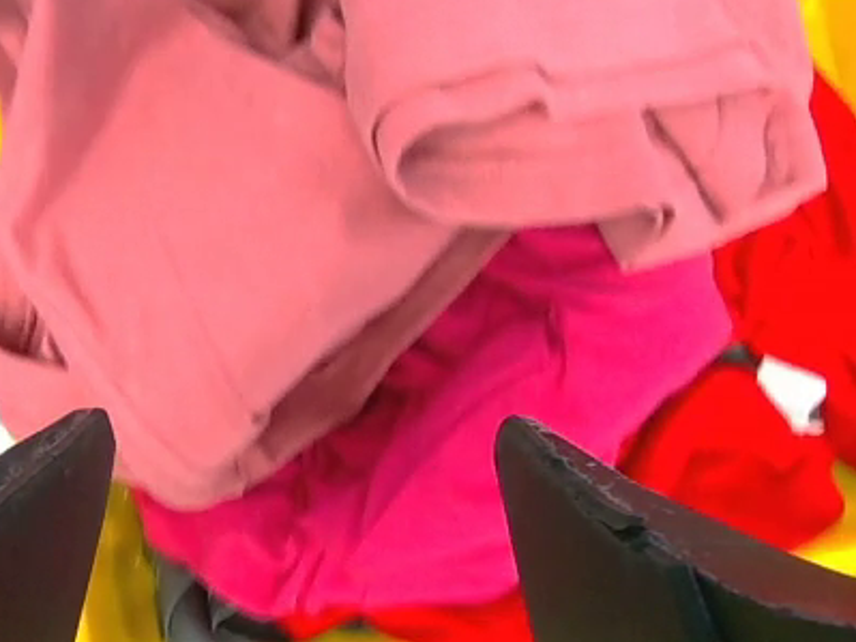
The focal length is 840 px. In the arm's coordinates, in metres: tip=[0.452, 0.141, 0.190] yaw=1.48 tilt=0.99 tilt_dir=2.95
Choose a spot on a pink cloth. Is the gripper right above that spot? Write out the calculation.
Pink cloth: at (290, 101)
Going straight down, the gripper lands at: (263, 441)
Gap right in the picture: about 0.004 m
Gap up in the picture: about 0.088 m
Picture right, in the arm's axes = (cos(yaw), sin(yaw)) = (cos(1.48), sin(1.48)) = (0.091, 0.996)
Picture up, in the arm's axes = (-sin(yaw), cos(yaw)) = (-0.996, 0.091)
Move = gap right * picture right + gap up * picture up = 0.004 * (0.091, 0.996) + 0.088 * (-0.996, 0.091) = (-0.087, 0.012) m
Target = tip + move = (0.452, 0.141) + (-0.087, 0.012) = (0.365, 0.153) m
Length of the move = sqrt((-0.087)^2 + 0.012^2) = 0.088 m
Lined up (within 0.02 m)? 0.088 >= 0.02, so no
